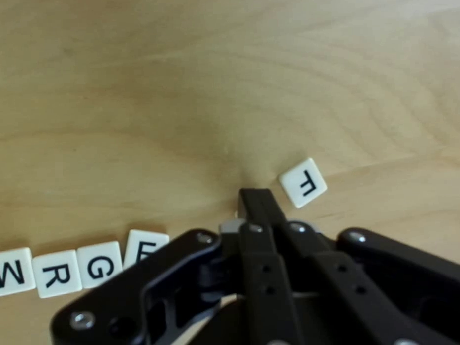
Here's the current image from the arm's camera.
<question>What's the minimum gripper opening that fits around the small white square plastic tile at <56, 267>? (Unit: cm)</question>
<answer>I'd say 1.9 centimeters.</answer>
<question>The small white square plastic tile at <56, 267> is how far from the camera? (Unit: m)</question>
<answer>Looks like 0.159 meters.</answer>
